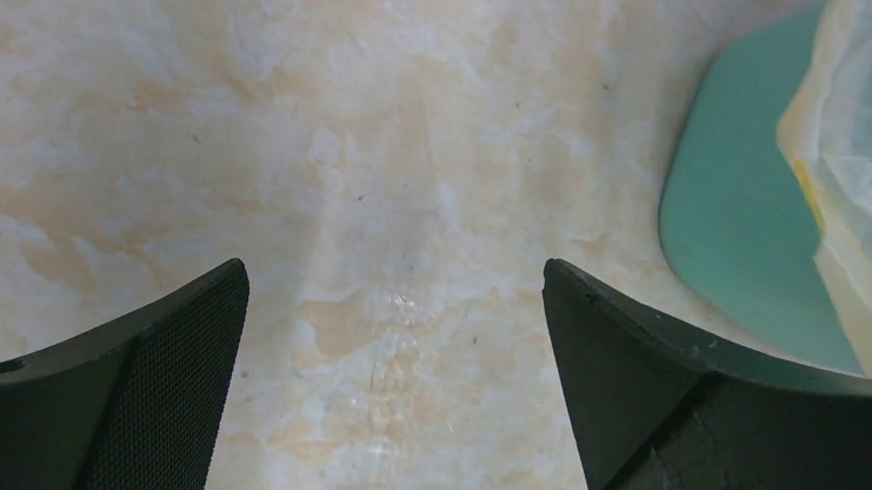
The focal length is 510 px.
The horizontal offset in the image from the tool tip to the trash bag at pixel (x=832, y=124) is 152 millimeters to the right.
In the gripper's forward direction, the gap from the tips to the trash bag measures 53 millimeters.
